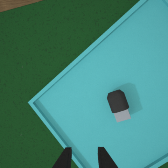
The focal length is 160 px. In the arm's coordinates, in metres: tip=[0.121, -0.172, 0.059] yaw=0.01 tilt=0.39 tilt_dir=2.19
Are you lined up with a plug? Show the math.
Plug: at (119, 105)
Going straight down, the gripper lands at: (104, 107)
Error right in the image: about 0.023 m
Error up in the image: about 0.009 m
Image right, in the arm's axes = (cos(yaw), sin(yaw)) = (cos(0.01), sin(0.01)) = (1.000, 0.010)
Image up, in the arm's axes = (-sin(yaw), cos(yaw)) = (-0.010, 1.000)
Move = error right * image right + error up * image up = 0.023 * (1.000, 0.010) + 0.009 * (-0.010, 1.000) = (0.023, 0.009) m
Target = tip + move = (0.121, -0.172) + (0.023, 0.009) = (0.144, -0.163) m
Distance to move = sqrt(0.023^2 + 0.009^2) = 0.025 m
Lined up (within 0.02 m)? 0.025 >= 0.02, so no
